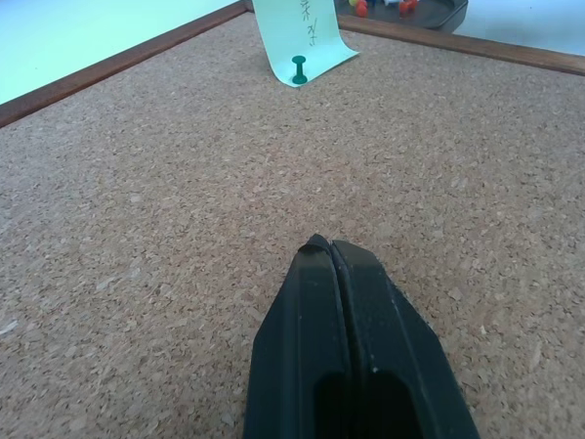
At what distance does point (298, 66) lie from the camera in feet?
0.621

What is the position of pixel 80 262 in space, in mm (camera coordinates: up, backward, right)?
(-13, -117, -65)

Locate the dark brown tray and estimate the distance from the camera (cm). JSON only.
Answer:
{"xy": [445, 4], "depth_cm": 26.3}

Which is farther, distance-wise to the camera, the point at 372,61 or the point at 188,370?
the point at 372,61

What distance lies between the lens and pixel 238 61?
21.5 centimetres

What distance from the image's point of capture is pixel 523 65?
192 millimetres

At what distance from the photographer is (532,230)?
0.380ft

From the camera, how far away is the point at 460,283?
10.4 cm

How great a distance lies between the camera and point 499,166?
0.138 metres

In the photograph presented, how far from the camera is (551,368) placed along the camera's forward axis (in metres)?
0.086

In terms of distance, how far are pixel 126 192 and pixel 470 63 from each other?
17.9 centimetres

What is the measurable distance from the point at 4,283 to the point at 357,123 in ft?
0.450

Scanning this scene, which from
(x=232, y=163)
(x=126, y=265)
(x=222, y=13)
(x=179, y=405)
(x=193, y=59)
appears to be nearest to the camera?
(x=179, y=405)

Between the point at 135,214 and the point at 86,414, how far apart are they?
0.211 ft

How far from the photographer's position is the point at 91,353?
3.78 inches

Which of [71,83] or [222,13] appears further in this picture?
[222,13]

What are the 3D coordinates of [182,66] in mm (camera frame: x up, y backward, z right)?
(85, -214, -62)

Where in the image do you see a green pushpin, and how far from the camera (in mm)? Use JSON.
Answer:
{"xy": [299, 68], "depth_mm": 190}

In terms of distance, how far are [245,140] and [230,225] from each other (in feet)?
0.159
